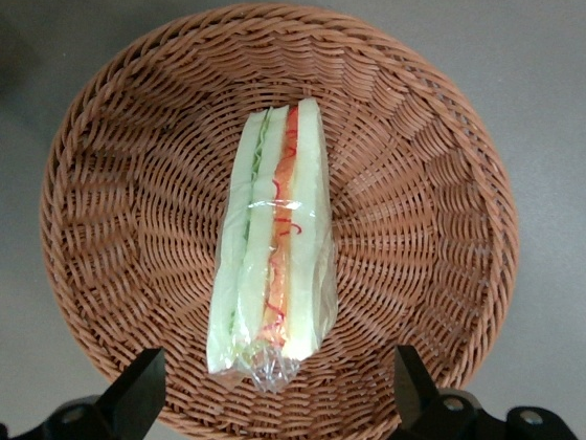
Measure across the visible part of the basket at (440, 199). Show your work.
True size ≈ 28.9 cm
Edge pixels: (40, 221), (517, 221)
Size in the image = 517 - 40 = 477 px
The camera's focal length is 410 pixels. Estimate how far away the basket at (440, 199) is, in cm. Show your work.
Distance from the camera = focal length * true size / size in the image = 410 * 28.9 / 477 = 24.8 cm
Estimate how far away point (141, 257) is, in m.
0.299
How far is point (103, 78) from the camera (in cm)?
22.7
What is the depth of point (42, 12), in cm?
27.6
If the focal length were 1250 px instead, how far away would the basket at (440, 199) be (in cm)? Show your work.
Distance from the camera = focal length * true size / size in the image = 1250 * 28.9 / 477 = 75.7 cm
